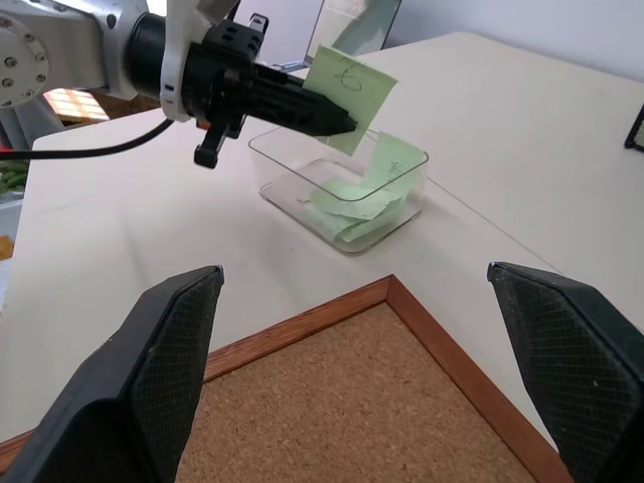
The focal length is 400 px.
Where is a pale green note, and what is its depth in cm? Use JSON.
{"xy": [352, 85], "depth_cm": 24.3}
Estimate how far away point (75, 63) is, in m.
0.219
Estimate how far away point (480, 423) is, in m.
0.199
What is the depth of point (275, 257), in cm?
32.5
